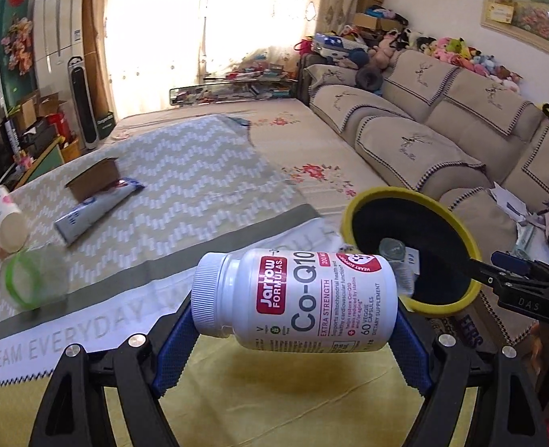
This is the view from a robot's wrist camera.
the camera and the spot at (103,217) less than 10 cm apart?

nope

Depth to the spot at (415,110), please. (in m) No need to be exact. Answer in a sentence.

The spot at (415,110) has a depth from the camera of 1.51 m.

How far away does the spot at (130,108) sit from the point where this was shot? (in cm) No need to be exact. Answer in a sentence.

The spot at (130,108) is at a depth of 220 cm.

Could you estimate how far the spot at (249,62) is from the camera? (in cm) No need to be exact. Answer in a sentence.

Relative to the camera, the spot at (249,62) sits at a depth of 227 cm.

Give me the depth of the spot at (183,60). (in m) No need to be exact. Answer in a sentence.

The z-distance from the camera to the spot at (183,60) is 2.07 m.

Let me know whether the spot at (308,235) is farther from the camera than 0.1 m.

yep

